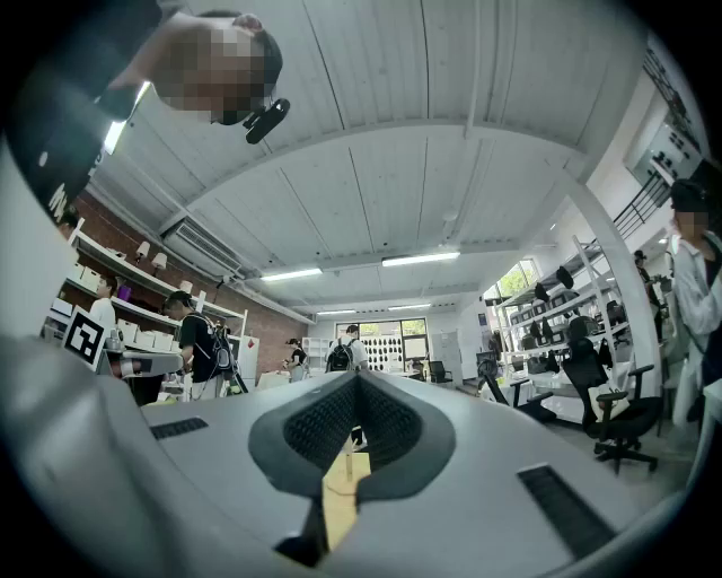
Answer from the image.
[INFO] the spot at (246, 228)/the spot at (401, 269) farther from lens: The spot at (401, 269).
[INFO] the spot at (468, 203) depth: 6.2ft.
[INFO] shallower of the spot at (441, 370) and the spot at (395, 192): The spot at (395, 192).
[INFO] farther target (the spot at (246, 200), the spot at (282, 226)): The spot at (282, 226).
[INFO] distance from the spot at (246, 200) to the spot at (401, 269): 9.7ft.
